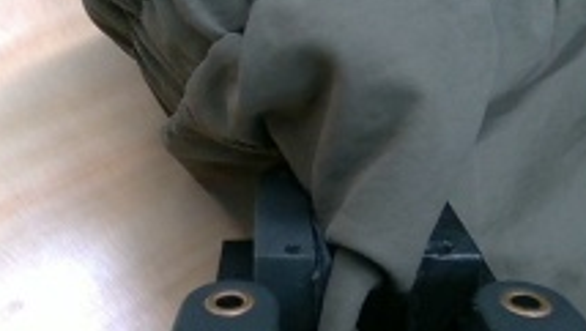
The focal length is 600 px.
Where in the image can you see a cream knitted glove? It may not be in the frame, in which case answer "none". none
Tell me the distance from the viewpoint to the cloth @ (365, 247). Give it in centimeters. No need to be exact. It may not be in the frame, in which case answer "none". The depth is 8 cm.
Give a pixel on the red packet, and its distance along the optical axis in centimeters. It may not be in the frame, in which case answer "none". none
